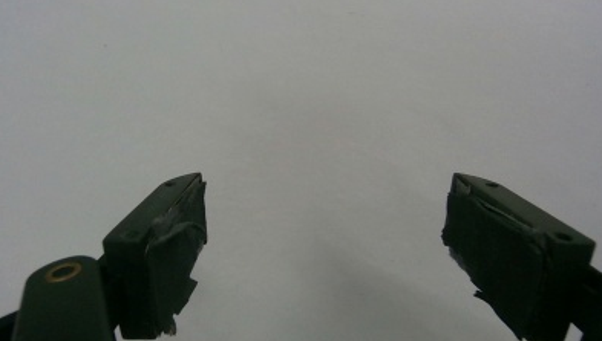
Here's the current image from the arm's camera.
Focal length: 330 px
Q: Point 494,236 — depth? Answer in a sentence.
A: The distance from the camera to point 494,236 is 7.6 centimeters.
Q: Point 408,222 from point 316,147, distance? Answer in a sentence.
A: The 3D distance between point 408,222 and point 316,147 comes to 5.7 centimeters.
Q: Who's closer to the camera, point 555,127 or point 313,312? Answer in a sentence.
A: Of point 555,127 and point 313,312, the lower depth value goes to point 313,312.
Q: i need the depth for point 408,222
Answer in a sentence.
A: The depth of point 408,222 is 15.2 centimeters.
Q: what depth is point 111,29 at
Answer in a sentence.
A: Point 111,29 is at a depth of 20.4 centimeters.
Q: If I drew a straight line from point 13,176 to point 555,127, how long would it be? Answer in a sentence.
A: The distance of point 13,176 from point 555,127 is about 27.9 centimeters.
Q: From point 494,236, how far is point 111,29? Answer in a sentence.
A: The distance of point 494,236 from point 111,29 is about 23.0 centimeters.
Q: Let me know the depth of point 13,176. Answer in a sentence.
A: Point 13,176 appears at a camera distance of 15.1 centimeters.
